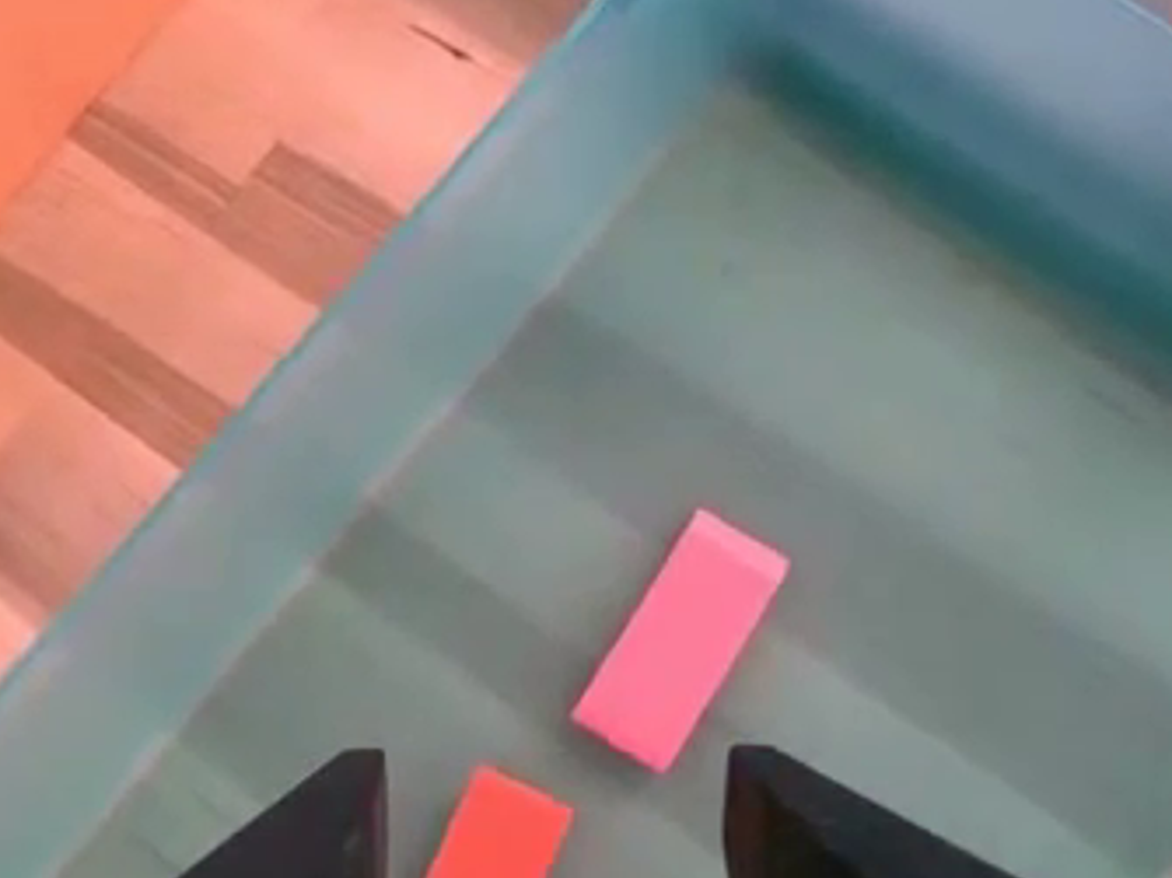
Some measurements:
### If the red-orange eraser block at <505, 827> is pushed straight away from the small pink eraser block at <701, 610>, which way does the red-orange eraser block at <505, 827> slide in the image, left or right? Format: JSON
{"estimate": "left"}

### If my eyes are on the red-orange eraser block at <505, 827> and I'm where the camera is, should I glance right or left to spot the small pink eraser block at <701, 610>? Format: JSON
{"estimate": "right"}

